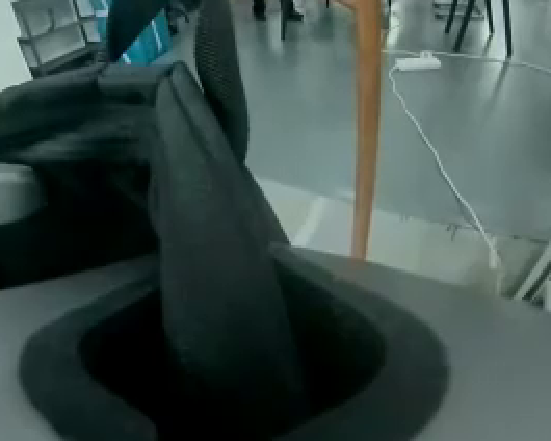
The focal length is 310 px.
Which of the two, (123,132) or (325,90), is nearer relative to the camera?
(123,132)

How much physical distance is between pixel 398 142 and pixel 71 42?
110.23 inches

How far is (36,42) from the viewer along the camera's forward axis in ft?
5.80

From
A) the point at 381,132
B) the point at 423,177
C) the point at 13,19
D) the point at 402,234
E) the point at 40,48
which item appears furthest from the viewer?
the point at 40,48

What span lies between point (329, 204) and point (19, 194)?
2.986 feet

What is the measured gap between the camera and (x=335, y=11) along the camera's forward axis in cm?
258.2

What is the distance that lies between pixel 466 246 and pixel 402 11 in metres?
2.56

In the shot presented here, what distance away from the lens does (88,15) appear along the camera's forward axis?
205.5 centimetres

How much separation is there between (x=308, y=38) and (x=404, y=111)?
1261mm

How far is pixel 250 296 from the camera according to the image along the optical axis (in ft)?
0.31

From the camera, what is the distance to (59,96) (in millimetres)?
102

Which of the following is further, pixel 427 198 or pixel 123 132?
pixel 427 198

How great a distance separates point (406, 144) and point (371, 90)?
808 millimetres

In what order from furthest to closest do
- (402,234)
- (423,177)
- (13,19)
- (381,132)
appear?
(13,19) → (381,132) → (423,177) → (402,234)

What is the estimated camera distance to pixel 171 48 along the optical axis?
2.29 metres

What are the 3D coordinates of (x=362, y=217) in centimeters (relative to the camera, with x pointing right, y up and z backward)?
(15.2, 0.1, -56.6)

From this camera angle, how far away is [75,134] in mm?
109

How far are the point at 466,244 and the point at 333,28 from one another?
6.886ft

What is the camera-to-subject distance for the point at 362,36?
0.34 m

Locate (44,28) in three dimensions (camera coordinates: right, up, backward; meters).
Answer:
(-1.890, 1.402, -1.776)

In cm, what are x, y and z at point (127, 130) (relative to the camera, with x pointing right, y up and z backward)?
(-5.7, 3.2, -10.9)

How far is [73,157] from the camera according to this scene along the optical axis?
113mm
